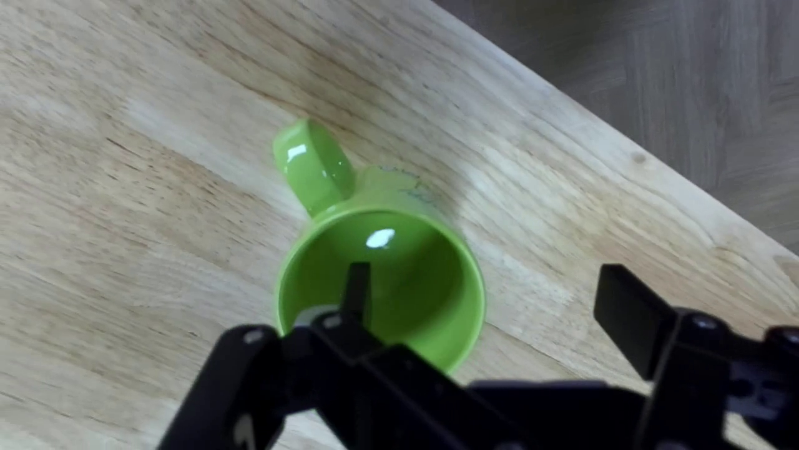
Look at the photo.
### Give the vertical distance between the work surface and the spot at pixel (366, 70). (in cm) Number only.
0.0

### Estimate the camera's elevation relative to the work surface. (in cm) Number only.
25.8

